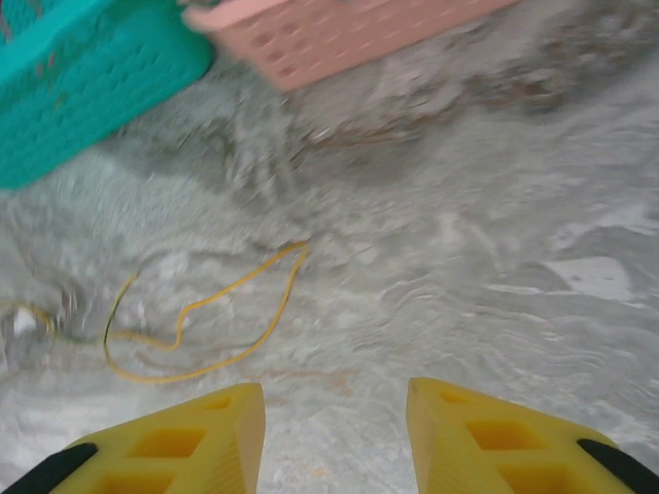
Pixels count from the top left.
point-to-point distance the spot at pixel column 534, row 293–the spot at pixel column 24, row 107 (metres): 0.28
farther of the spot at pixel column 276, row 208 and the spot at pixel column 513, row 144: spot at pixel column 276, row 208
camera range to the spot at pixel column 534, row 293 (metres): 0.19
